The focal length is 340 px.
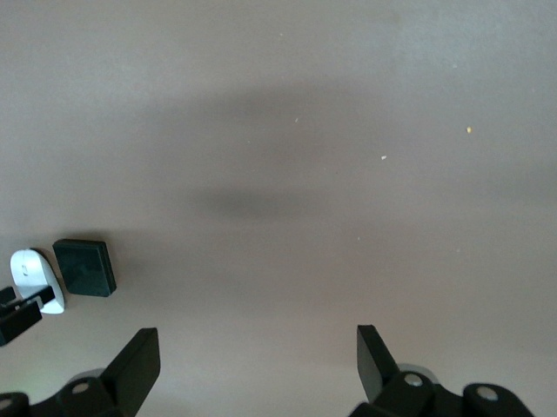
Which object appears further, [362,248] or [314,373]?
[314,373]

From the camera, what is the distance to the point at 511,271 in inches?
14.74

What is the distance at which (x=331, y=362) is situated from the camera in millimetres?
477

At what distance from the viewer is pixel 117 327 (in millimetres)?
536

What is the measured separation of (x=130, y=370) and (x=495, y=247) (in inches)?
15.04

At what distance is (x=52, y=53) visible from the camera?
0.378m

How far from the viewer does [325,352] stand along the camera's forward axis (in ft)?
1.547

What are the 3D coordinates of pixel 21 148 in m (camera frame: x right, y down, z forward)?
(-0.340, -0.081, 0.438)

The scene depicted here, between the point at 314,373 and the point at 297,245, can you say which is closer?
the point at 297,245

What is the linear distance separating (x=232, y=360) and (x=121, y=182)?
30.9 cm

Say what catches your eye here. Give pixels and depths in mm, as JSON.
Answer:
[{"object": "mouse", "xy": [35, 278], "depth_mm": 494}]

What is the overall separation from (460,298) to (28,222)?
1.956ft

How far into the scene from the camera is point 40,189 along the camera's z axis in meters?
0.458

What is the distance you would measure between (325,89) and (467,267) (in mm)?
255

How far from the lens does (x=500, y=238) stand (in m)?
0.363

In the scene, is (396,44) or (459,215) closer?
(396,44)

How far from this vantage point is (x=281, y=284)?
1.448ft

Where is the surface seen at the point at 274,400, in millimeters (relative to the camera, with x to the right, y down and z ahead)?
(-10, 302, 530)
